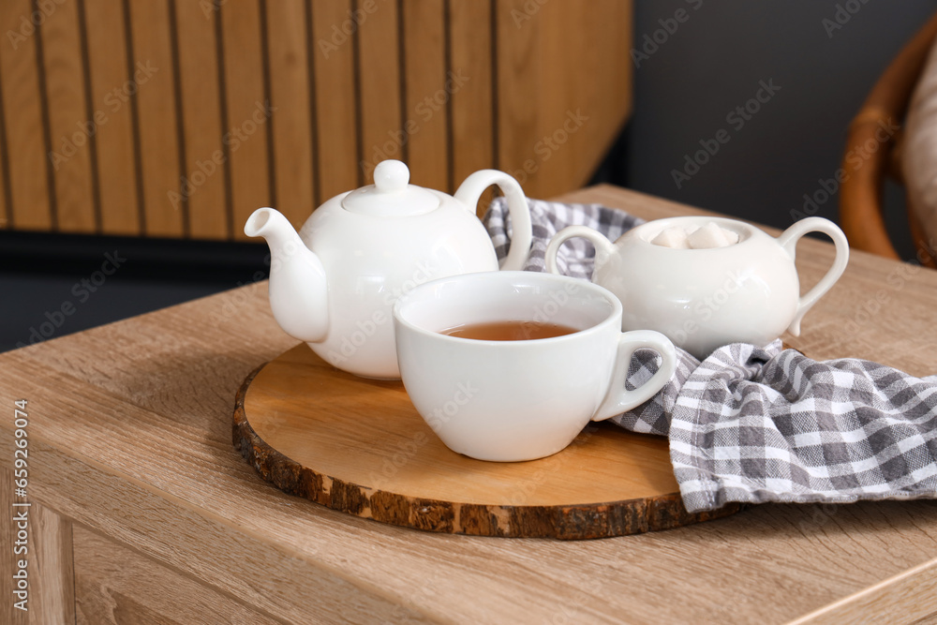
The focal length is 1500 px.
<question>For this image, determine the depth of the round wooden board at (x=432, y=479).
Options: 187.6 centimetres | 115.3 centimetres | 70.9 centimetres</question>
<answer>70.9 centimetres</answer>
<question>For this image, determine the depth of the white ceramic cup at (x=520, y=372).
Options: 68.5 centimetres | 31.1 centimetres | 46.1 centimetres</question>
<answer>68.5 centimetres</answer>
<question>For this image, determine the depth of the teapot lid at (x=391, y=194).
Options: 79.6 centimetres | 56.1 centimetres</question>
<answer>79.6 centimetres</answer>
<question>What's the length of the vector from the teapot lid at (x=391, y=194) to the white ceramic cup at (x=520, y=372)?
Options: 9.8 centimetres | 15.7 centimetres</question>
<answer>15.7 centimetres</answer>
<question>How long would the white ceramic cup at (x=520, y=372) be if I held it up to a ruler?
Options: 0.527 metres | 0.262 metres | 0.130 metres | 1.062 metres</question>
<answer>0.130 metres</answer>
